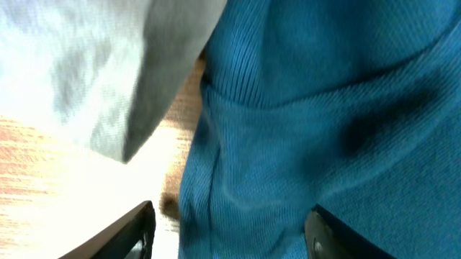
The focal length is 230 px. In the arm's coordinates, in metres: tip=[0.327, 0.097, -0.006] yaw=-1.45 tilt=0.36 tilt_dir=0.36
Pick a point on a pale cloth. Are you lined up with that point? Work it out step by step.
Pale cloth: pixel (87, 72)
Spot straight below the gripper: (229, 208)
Error right in the picture ≈ -0.024 m
Error up in the picture ≈ 0.050 m
Picture right, in the arm's axes = (cos(yaw), sin(yaw)) = (cos(-1.45), sin(-1.45)) = (0.121, -0.993)
Picture up, in the arm's axes = (-sin(yaw), cos(yaw)) = (0.993, 0.121)
Move = error right × picture right + error up × picture up = -0.024 × (0.121, -0.993) + 0.050 × (0.993, 0.121) = (0.047, 0.030) m
Target = tip + move = (0.327, 0.097) + (0.047, 0.030) = (0.374, 0.127) m
Distance to move = √(0.047² + 0.030²) = 0.056 m
Lined up (within 0.02 m)? 0.056 ≥ 0.02, so no
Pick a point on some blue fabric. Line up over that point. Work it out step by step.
Blue fabric: pixel (302, 108)
Spot straight below the gripper: (229, 208)
Error right in the picture ≈ 0.026 m
Error up in the picture ≈ 0.043 m
Picture right, in the arm's axes = (cos(yaw), sin(yaw)) = (cos(-1.45), sin(-1.45)) = (0.121, -0.993)
Picture up, in the arm's axes = (-sin(yaw), cos(yaw)) = (0.993, 0.121)
Move = error right × picture right + error up × picture up = 0.026 × (0.121, -0.993) + 0.043 × (0.993, 0.121) = (0.046, -0.021) m
Target = tip + move = (0.327, 0.097) + (0.046, -0.021) = (0.373, 0.076) m
Distance to move = √(0.046² + (-0.021)²) = 0.051 m
Lined up before the move (within 0.02 m)? 0.051 ≥ 0.02, so no
